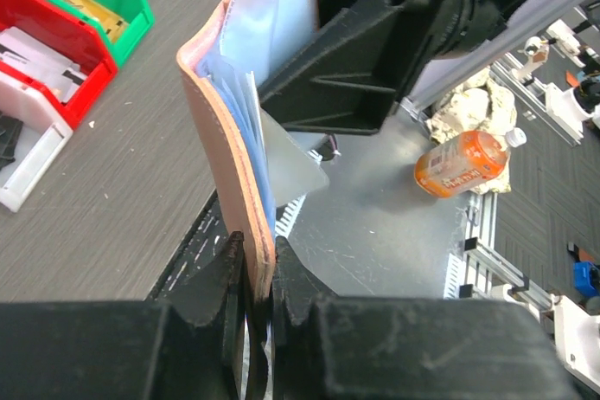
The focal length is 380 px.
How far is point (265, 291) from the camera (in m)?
0.12
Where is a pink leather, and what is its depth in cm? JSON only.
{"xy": [220, 135], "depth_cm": 12.3}
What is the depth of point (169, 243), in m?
0.50
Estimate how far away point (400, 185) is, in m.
0.76
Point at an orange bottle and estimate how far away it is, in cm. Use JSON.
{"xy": [464, 162], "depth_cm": 68.4}
